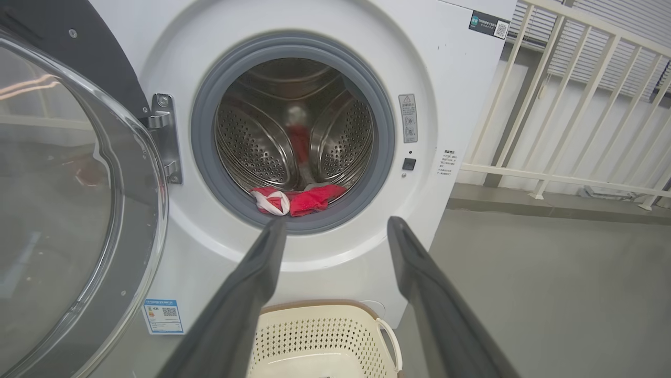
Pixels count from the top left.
how much farther the point at <428, 215> is than the point at <407, 35>: 15.3 cm
distance from camera to the point at <592, 229>: 153.8 cm
depth of the point at <531, 231>: 140.7 cm
further back: the point at <71, 334> or the point at <454, 65>: the point at <454, 65>
real distance the point at <71, 334> to the point at <428, 215>: 54.9 cm
